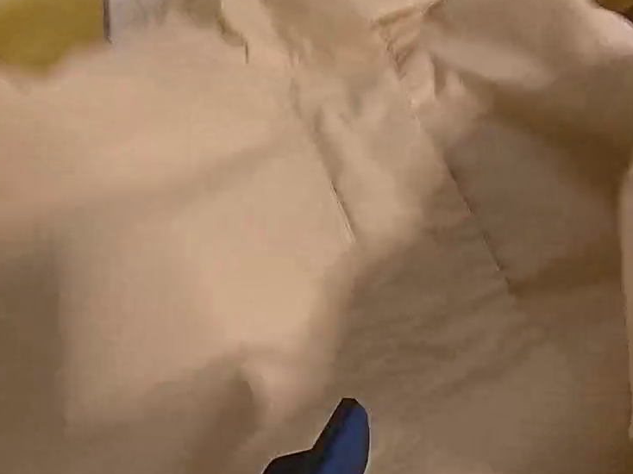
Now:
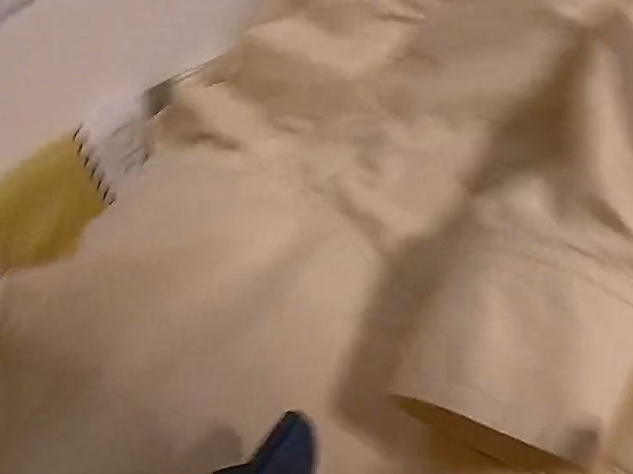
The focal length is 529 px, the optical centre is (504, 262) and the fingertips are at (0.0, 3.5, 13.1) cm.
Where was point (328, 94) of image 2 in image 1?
[340, 25]
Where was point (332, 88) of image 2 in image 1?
[346, 21]
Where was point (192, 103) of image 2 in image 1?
out of view
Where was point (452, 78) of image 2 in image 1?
[462, 55]
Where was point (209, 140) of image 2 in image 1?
[218, 25]
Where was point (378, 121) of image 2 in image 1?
[378, 68]
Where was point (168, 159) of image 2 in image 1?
[175, 28]
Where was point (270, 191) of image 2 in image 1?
[254, 94]
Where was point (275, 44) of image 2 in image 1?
out of view
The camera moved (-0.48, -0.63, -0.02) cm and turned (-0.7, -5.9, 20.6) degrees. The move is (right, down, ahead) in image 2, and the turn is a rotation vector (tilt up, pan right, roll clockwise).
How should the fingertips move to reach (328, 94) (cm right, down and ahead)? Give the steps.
In image 1: (340, 25)
Lens distortion: too large to triangulate
Depth by eye ≈ 24.9 cm
Right of the camera ≈ -9.0 cm
Down from the camera ≈ -8.6 cm
From the fingertips = (right, down, depth) - fingertips = (-9.0, -8.6, 24.9) - (0.0, 3.5, 13.1) = (-9.0, -12.1, 11.8) cm
Would closing now pinch that exact spot? no
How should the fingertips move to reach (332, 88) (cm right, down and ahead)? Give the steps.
In image 1: (346, 21)
Lens distortion: too large to triangulate
Depth by eye ≈ 24.8 cm
Right of the camera ≈ -8.7 cm
Down from the camera ≈ -8.8 cm
From the fingertips = (right, down, depth) - fingertips = (-8.7, -8.8, 24.8) - (0.0, 3.5, 13.1) = (-8.7, -12.3, 11.7) cm
Would closing now pinch that exact spot? no
